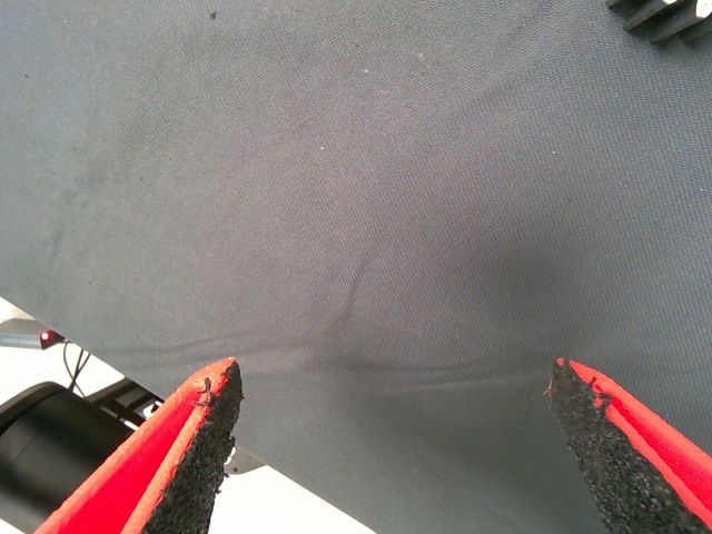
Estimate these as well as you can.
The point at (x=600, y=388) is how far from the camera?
8.1 cm
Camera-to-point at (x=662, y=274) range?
13.7 cm
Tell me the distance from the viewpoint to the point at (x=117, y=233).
17.2 cm
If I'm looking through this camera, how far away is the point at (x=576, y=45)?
12.5 cm
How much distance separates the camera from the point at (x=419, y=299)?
15.6 cm
